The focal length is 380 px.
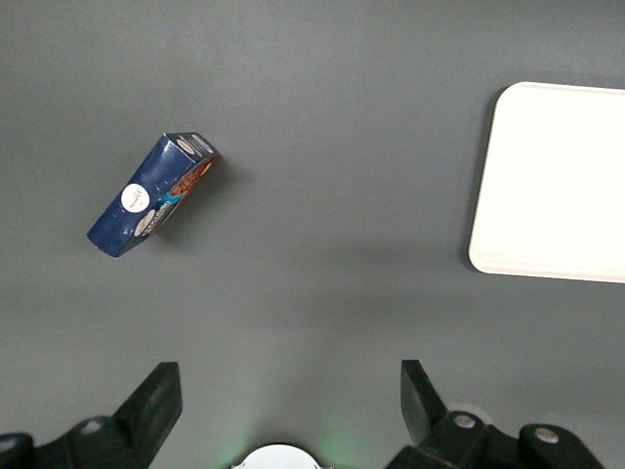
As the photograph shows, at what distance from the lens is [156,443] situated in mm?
128

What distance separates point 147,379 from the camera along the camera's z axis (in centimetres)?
13.2

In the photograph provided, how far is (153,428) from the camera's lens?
12.5cm

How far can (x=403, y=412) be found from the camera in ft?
0.468

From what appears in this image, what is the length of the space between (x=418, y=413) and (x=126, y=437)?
8.8 centimetres

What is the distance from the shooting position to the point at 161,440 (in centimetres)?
13.2

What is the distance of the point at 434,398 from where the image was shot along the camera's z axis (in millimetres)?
117

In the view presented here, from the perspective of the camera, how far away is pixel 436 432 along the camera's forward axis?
0.099 meters

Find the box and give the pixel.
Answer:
[151, 195]

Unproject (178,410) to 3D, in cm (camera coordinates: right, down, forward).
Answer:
(-5.4, 6.7, 14.8)

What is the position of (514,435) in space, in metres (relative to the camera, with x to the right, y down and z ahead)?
(0.310, 0.304, 0.585)

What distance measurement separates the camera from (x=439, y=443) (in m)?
0.093
